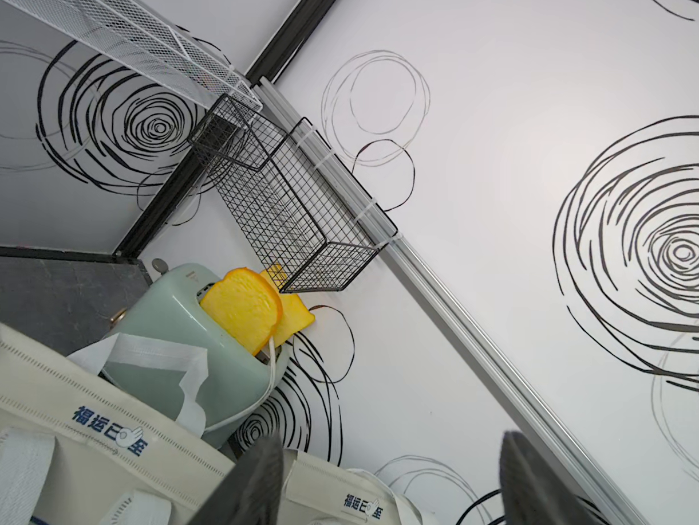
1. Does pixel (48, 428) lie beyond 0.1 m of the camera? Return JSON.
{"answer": true}
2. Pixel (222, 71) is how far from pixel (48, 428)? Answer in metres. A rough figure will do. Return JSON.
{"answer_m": 0.54}
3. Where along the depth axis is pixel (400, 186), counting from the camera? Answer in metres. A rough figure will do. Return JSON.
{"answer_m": 0.62}
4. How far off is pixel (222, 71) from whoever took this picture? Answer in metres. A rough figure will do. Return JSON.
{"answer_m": 0.65}
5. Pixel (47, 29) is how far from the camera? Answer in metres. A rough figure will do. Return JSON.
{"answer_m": 0.52}
